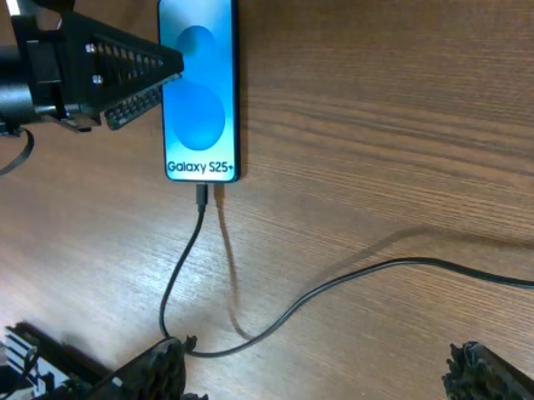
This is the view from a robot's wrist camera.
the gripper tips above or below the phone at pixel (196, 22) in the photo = below
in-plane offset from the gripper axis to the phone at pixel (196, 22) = 105 mm left, 84 mm up
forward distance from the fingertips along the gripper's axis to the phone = 303 mm
